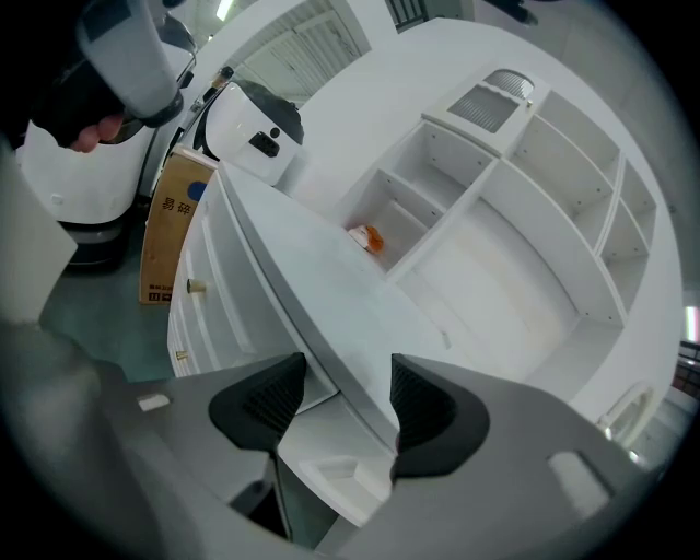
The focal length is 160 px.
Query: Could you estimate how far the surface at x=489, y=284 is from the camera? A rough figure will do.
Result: Approx. 50 centimetres.
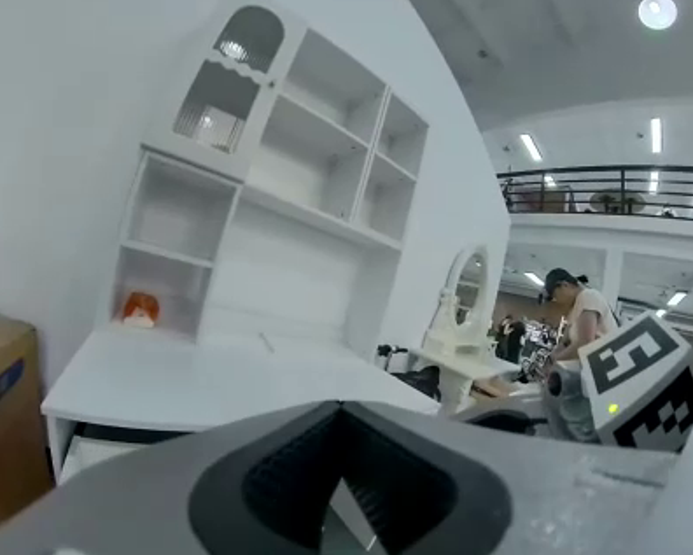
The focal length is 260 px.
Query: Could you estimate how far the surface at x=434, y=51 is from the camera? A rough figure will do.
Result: Approx. 142 centimetres.
